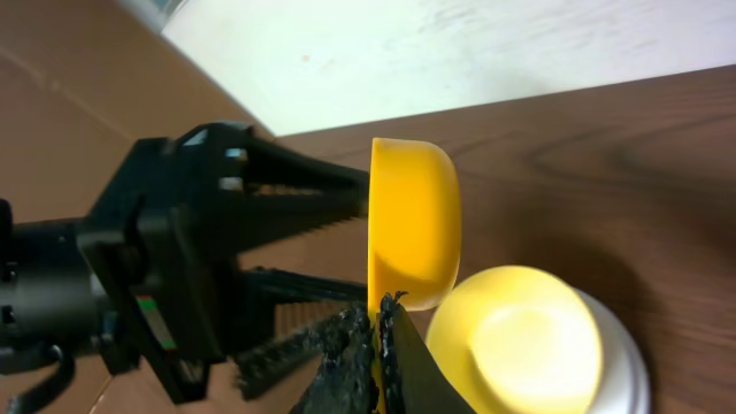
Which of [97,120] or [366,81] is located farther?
[97,120]

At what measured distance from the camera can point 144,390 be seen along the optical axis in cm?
69.1

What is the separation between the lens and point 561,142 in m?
0.426

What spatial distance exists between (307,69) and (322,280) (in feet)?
1.834

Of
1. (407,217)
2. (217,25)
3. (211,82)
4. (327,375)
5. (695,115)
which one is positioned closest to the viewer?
(327,375)

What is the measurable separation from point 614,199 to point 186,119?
865 millimetres

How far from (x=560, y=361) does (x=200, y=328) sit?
242mm

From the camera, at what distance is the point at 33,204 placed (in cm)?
71.2

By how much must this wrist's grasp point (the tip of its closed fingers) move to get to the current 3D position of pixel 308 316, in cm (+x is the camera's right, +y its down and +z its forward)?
(-2.8, 2.2, 9.3)

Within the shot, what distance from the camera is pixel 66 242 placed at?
5.58 inches

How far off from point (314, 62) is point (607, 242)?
0.525 metres

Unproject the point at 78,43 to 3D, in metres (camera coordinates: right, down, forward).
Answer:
(-0.570, -0.323, 0.737)

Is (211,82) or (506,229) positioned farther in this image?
(211,82)

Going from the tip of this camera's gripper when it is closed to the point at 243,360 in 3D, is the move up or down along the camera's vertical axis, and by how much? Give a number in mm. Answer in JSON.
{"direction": "down", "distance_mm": 35}

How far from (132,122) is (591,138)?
862 mm

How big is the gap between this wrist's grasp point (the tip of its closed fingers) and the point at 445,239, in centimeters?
3.8

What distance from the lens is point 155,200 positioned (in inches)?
4.71

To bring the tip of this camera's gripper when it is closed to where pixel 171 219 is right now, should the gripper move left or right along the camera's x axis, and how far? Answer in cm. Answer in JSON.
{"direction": "left", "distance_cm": 5.9}

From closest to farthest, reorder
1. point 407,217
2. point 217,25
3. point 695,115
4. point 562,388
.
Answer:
point 407,217, point 562,388, point 695,115, point 217,25

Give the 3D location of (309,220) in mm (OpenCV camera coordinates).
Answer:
(-20, 6, 138)

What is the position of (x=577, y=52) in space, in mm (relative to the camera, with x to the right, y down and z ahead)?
(238, -170, 411)

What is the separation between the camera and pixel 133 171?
134mm

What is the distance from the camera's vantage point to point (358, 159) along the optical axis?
0.685 meters

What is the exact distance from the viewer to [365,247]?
0.534 meters

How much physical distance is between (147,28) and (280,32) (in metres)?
0.388

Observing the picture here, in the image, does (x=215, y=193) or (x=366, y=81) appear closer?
(x=215, y=193)

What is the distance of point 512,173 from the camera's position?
0.444m
